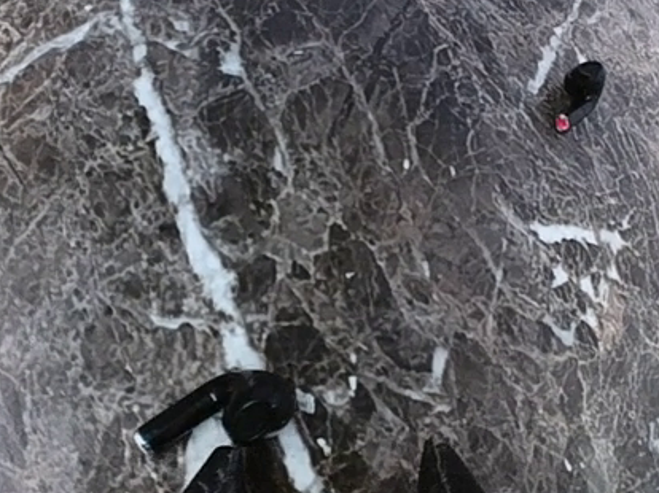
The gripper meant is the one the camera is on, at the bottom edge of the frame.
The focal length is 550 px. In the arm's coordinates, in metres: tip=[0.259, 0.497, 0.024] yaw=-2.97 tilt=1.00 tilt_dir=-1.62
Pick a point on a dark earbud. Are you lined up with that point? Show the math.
Dark earbud: pixel (255, 398)
Going straight down, the gripper lands at: (315, 470)
Offset right in the picture ≈ -0.015 m
Offset up in the picture ≈ 0.014 m
Picture right, in the arm's axes = (cos(yaw), sin(yaw)) = (cos(-2.97), sin(-2.97)) = (-0.985, -0.171)
Picture up, in the arm's axes = (-sin(yaw), cos(yaw)) = (0.171, -0.985)
Move = offset right × picture right + offset up × picture up = -0.015 × (-0.985, -0.171) + 0.014 × (0.171, -0.985) = (0.017, -0.011) m
Target = tip + move = (0.259, 0.497) + (0.017, -0.011) = (0.276, 0.486) m
Distance to move = √(0.017² + (-0.011)²) = 0.02025 m
Lined up (within 0.02 m)? 0.02025 ≥ 0.02, so no
